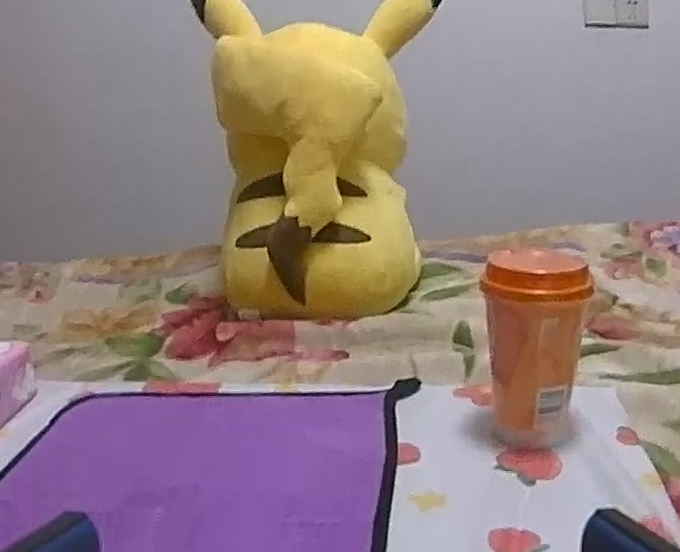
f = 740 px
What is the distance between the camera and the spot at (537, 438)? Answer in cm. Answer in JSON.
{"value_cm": 51.6}
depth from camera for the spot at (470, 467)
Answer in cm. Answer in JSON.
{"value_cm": 49.8}
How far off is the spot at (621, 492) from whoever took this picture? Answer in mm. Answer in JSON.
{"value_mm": 450}
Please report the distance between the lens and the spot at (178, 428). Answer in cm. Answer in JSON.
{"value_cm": 57.4}
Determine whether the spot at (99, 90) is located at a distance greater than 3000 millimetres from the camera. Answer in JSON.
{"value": false}
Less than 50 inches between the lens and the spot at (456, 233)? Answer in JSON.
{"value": false}
